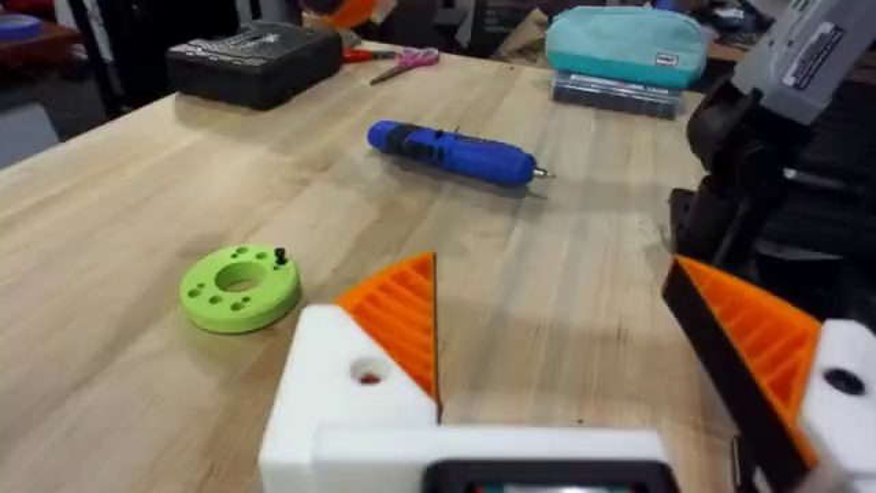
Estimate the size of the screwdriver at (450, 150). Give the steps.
Physical size: about 22.9 cm
Edges: (368, 130), (554, 177)
Size in pixels = sqrt((554 - 368)^2 + (177 - 130)^2) = 192 px
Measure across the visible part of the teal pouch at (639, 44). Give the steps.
Physical size: about 23.0 cm
Edges: (548, 32), (705, 54)
Size in pixels = sqrt((705 - 548)^2 + (54 - 32)^2) = 159 px
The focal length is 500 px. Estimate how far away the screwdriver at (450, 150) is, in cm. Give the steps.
Depth = focal length * physical size / size in pixels = 500 * 22.9 / 192 = 59.6 cm
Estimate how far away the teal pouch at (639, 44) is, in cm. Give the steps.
Depth = focal length * physical size / size in pixels = 500 * 23.0 / 159 = 72.3 cm
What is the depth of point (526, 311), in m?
0.411
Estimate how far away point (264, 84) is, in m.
0.685
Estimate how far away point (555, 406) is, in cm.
33.9
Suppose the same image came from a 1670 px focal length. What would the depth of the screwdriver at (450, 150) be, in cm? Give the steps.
Depth = focal length * physical size / size in pixels = 1670 * 22.9 / 192 = 199.2 cm
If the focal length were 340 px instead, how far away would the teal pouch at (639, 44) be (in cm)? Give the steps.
Depth = focal length * physical size / size in pixels = 340 * 23.0 / 159 = 49.2 cm
